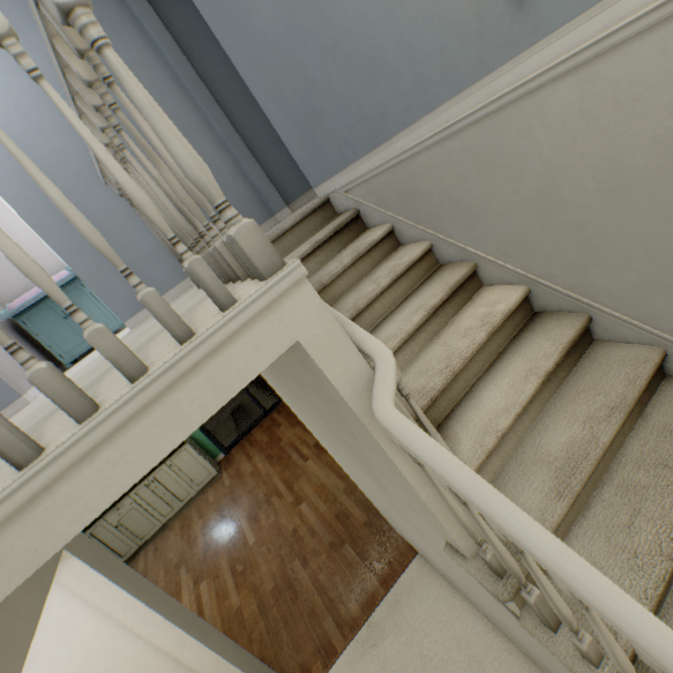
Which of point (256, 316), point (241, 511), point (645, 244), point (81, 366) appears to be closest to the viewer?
point (256, 316)

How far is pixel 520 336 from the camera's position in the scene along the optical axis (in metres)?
1.89

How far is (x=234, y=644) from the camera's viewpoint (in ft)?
8.13

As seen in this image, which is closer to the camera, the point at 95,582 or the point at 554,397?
the point at 554,397

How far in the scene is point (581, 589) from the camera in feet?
2.32

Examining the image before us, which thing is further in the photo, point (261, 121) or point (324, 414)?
point (261, 121)

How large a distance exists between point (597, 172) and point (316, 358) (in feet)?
4.04

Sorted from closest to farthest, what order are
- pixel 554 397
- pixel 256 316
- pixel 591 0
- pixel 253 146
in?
pixel 256 316 < pixel 591 0 < pixel 554 397 < pixel 253 146

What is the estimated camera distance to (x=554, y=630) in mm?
1208

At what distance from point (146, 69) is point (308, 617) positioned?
487cm

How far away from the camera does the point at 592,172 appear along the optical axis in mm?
1309

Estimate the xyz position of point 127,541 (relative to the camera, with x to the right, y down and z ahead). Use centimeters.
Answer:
(-299, 294, 548)

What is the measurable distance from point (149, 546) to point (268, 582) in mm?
2863

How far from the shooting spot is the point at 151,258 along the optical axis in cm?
332

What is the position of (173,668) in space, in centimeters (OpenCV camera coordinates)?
(-94, 192, 223)

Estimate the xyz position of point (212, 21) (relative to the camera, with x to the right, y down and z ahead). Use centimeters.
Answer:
(-79, -203, 235)

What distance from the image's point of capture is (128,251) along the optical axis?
3233 mm

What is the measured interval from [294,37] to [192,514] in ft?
19.5

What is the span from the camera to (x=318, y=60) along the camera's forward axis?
75.6 inches

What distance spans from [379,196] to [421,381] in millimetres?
1238

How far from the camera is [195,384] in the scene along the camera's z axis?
0.88 metres

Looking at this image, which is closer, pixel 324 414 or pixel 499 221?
pixel 324 414

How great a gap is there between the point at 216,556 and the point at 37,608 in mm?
3471
